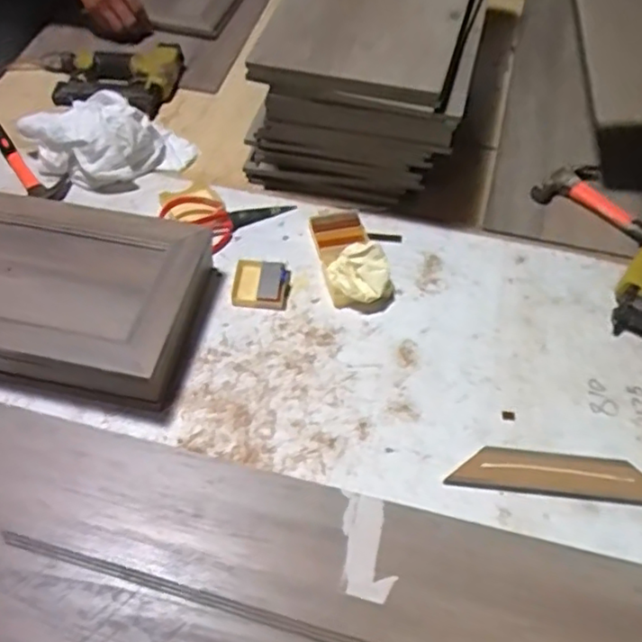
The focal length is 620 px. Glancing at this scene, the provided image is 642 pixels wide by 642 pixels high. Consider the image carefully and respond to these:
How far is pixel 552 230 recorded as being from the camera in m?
0.921

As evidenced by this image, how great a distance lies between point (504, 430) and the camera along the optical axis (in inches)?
28.04

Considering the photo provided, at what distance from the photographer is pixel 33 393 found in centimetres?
68.9

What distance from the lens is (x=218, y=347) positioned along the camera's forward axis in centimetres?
75.5

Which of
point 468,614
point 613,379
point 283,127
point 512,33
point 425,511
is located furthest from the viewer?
point 512,33

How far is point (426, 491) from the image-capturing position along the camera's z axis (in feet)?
2.147

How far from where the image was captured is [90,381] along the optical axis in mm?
668

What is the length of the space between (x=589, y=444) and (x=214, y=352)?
1.406 ft

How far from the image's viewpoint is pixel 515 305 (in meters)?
0.830

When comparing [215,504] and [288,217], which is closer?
[215,504]

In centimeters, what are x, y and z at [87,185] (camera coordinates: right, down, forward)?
(-34.3, -19.6, 90.8)

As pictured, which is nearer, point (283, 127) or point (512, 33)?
point (283, 127)

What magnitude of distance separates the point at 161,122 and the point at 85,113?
16.1 cm

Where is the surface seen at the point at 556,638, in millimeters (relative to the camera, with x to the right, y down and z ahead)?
(210, 289, 565)

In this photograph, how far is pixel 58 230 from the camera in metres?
0.768

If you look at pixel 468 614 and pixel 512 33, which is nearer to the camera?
pixel 468 614

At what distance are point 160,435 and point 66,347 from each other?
0.460 ft

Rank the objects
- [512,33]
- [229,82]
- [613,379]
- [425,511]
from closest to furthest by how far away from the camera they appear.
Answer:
1. [425,511]
2. [613,379]
3. [229,82]
4. [512,33]

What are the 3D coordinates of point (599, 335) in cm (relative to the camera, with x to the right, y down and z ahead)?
(32.7, 2.4, 80.8)

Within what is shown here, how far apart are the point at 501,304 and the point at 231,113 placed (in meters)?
0.510

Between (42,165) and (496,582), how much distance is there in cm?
81.8

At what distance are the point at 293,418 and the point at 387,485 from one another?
128 mm

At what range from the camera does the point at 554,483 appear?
2.200 feet
